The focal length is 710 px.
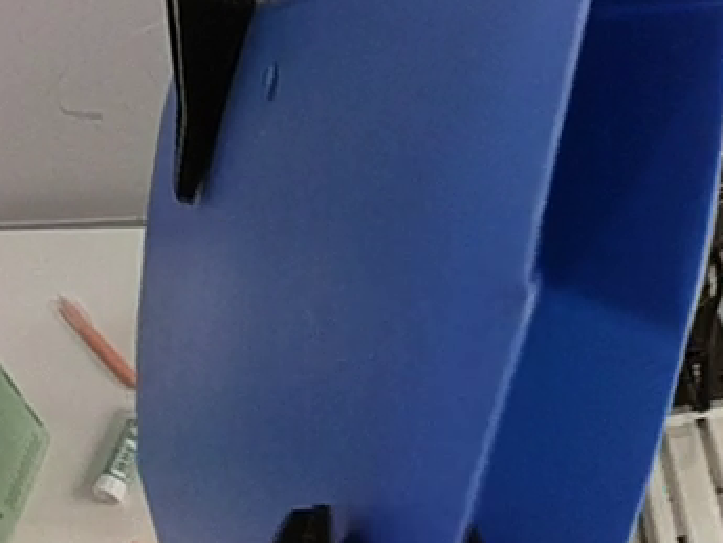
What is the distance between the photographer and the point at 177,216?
0.24 m

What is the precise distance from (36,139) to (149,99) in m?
0.14

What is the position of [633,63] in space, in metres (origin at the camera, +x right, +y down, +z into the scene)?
(0.039, -0.029, 0.093)

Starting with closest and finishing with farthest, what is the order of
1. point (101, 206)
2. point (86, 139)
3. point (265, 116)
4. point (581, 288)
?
1. point (581, 288)
2. point (265, 116)
3. point (86, 139)
4. point (101, 206)

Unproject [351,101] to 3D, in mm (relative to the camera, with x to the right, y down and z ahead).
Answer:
(-2, -27, 112)

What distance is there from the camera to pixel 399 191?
0.299ft

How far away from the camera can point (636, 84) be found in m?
0.09

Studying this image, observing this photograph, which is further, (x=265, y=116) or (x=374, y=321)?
(x=265, y=116)

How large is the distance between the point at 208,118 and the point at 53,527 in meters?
0.36

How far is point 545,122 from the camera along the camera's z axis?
64 mm

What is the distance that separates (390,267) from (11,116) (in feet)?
2.23

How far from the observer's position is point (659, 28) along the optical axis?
89 mm

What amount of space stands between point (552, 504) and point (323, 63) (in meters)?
0.09

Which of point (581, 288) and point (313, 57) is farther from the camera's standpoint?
point (313, 57)

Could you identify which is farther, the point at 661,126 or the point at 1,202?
the point at 1,202

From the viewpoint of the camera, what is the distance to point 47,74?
24.21 inches

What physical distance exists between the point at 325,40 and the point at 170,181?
5.38 inches

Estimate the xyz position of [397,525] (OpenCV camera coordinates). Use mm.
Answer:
(4, 29, 79)

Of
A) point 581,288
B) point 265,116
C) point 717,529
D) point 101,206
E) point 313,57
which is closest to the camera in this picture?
point 581,288

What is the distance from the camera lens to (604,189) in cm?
10.2

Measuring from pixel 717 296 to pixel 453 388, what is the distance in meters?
0.45

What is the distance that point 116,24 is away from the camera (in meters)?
0.58

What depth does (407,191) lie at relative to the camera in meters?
0.09
